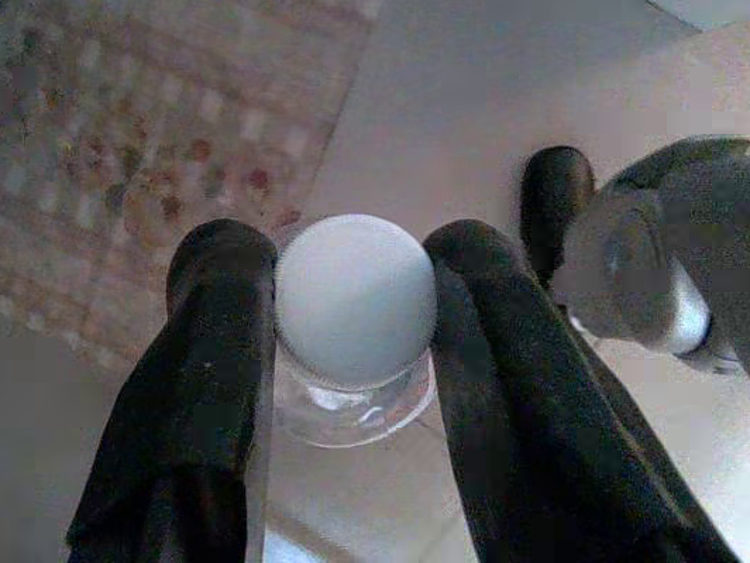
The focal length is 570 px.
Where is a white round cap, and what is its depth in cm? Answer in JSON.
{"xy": [354, 280], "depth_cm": 9.0}
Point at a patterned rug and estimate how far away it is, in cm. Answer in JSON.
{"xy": [191, 27], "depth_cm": 64.7}
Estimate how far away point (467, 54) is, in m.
0.597
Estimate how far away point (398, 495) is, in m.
0.676
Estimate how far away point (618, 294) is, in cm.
27.0
